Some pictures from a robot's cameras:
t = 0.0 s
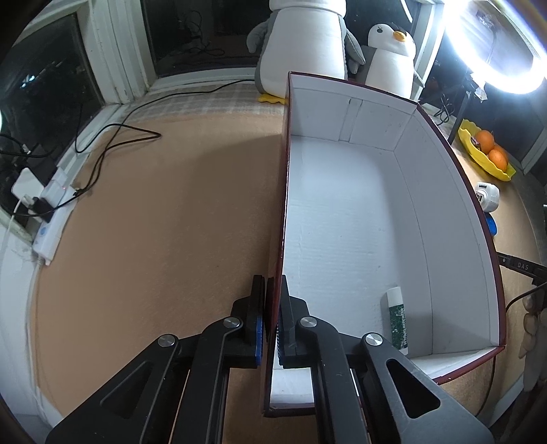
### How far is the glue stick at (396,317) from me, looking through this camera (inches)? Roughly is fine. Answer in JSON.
{"estimate_in": 6}

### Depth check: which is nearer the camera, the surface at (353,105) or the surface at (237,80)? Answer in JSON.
{"estimate": "surface at (353,105)"}

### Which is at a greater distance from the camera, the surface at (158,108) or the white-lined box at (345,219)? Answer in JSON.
{"estimate": "surface at (158,108)"}

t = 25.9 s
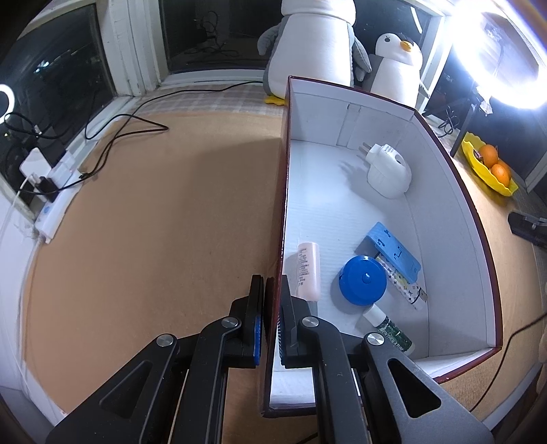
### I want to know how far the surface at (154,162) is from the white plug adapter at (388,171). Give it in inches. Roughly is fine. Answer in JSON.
{"estimate_in": 13}

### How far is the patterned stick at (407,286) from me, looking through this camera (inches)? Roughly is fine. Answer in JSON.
{"estimate_in": 7}

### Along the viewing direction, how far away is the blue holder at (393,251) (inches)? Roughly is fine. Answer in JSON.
{"estimate_in": 8}

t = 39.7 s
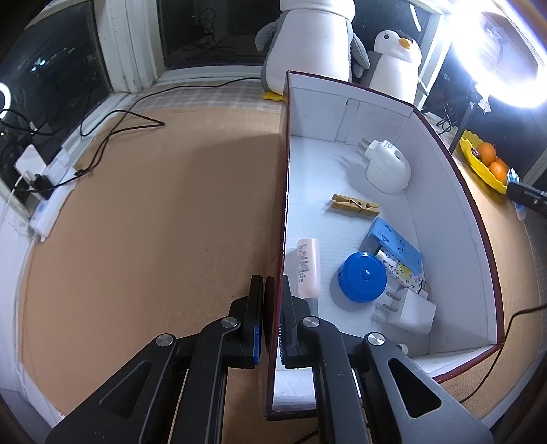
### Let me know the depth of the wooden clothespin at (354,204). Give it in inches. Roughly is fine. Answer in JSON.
{"estimate_in": 9}

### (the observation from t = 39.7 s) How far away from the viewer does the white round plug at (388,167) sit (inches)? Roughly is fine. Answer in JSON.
{"estimate_in": 9}

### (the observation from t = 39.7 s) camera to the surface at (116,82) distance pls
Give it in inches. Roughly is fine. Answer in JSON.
{"estimate_in": 13}

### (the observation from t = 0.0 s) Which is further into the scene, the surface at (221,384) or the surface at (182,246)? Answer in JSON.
{"estimate": "surface at (182,246)"}

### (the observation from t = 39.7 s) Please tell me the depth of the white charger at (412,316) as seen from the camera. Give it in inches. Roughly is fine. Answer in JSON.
{"estimate_in": 6}

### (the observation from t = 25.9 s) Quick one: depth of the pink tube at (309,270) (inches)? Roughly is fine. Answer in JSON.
{"estimate_in": 7}

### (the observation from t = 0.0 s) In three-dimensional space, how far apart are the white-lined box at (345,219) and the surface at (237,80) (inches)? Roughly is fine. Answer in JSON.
{"estimate_in": 16}

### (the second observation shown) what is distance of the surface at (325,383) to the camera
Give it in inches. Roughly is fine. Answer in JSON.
{"estimate_in": 2}

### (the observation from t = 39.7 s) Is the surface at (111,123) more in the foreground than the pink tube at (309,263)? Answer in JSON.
{"estimate": false}

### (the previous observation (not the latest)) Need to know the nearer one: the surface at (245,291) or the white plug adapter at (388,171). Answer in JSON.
{"estimate": "surface at (245,291)"}

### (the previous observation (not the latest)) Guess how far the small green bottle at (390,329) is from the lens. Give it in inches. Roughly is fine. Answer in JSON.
{"estimate_in": 6}

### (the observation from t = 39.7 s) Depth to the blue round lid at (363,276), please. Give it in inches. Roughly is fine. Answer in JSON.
{"estimate_in": 7}

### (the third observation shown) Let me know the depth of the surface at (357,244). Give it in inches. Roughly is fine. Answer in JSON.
{"estimate_in": 8}

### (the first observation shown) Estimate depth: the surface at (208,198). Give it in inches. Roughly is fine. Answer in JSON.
{"estimate_in": 9}

